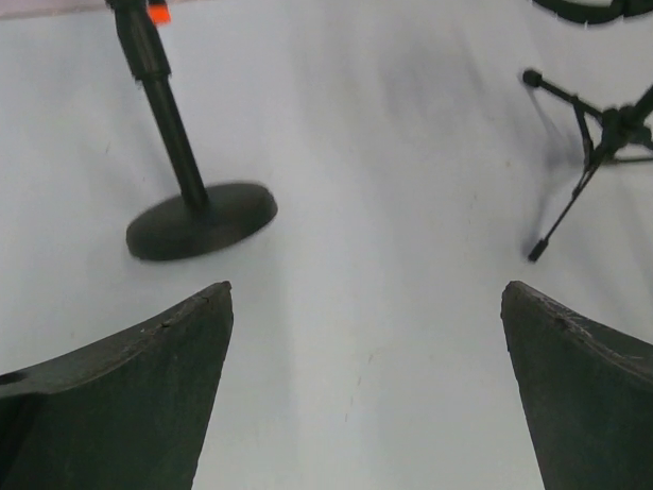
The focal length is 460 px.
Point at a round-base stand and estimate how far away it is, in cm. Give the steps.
Position in the image: (175, 232)
Opposite edges: (127, 244), (274, 200)
Apparent size = √((274 - 127)² + (244 - 200)²) = 153 px
Real size ≈ 10.5 cm
Distance = focal length × real size / apparent size = 460 × 10.5 / 153 = 31.6 cm
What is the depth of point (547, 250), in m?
0.389
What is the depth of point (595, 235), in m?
0.396
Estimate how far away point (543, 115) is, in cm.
44.2
